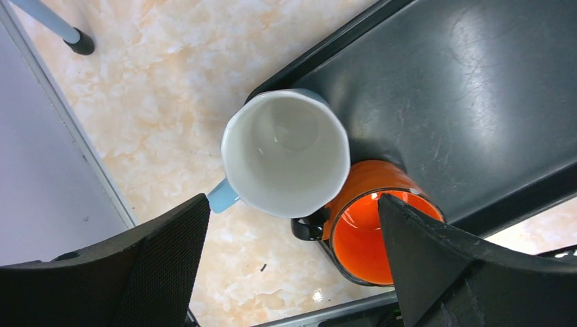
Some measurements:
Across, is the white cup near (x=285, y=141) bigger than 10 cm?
nope

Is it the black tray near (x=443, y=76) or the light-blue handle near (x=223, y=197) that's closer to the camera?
Going with the light-blue handle.

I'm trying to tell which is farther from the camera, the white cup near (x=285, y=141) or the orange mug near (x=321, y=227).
Farther: the white cup

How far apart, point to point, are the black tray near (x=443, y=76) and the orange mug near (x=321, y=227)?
Roughly 0.176 m.

